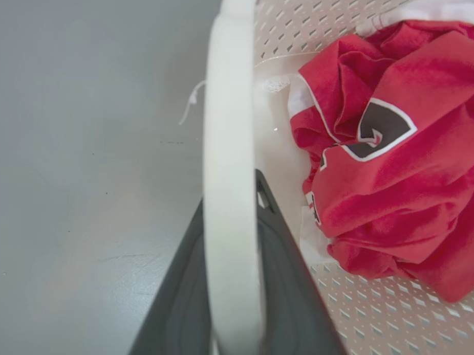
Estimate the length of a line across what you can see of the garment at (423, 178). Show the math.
True size: about 16.3 cm
Edges: (423, 21), (423, 280)
Apparent size = 280 - 21 = 259 px
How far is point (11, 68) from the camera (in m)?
0.18
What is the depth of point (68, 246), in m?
0.20
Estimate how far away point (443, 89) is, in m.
0.12
